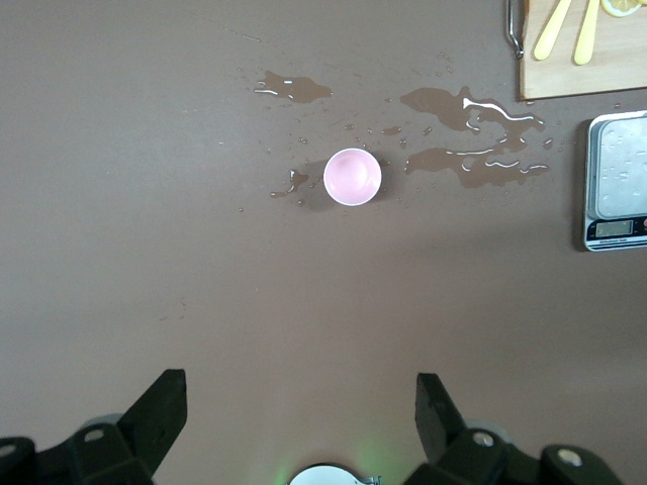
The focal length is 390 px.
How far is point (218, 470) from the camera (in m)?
0.732
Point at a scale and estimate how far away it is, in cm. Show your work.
Position in the image: (617, 157)
Opposite edges: (615, 114), (615, 249)
Size in the image = 249 - 114 = 135 px
True size ≈ 20.1 cm
Distance = focal length * true size / size in the image = 390 * 20.1 / 135 = 58.1 cm
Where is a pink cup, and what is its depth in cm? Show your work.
Position in the image: (351, 174)
Opposite edges: (352, 148), (352, 205)
Size in the image = 205 - 148 = 57 px
True size ≈ 8.4 cm
Distance = focal length * true size / size in the image = 390 * 8.4 / 57 = 57.5 cm
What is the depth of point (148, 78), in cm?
58.0
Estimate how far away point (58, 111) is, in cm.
59.2
